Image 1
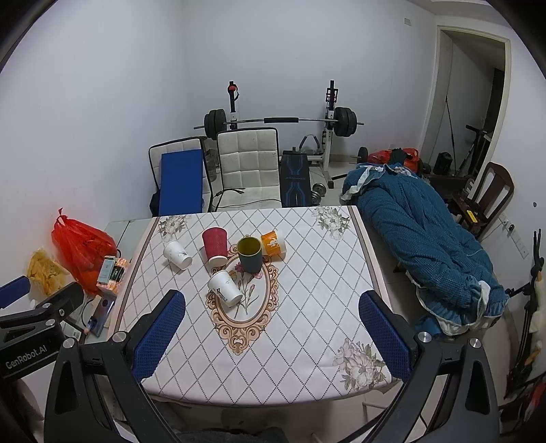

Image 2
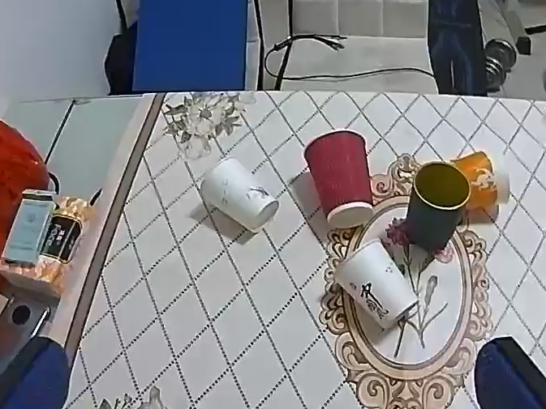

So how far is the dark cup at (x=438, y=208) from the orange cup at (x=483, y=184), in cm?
10.8 cm.
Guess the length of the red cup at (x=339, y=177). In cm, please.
12.6 cm.
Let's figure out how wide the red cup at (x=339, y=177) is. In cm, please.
7.3 cm.
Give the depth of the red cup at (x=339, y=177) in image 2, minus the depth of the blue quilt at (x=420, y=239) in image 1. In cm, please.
-47.2 cm.
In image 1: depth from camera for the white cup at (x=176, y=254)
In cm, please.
62.3 cm.
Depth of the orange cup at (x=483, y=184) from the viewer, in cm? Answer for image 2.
59.7 cm.
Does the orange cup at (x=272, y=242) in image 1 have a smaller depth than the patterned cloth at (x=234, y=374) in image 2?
No.
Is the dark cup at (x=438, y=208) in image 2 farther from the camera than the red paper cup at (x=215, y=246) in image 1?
No.
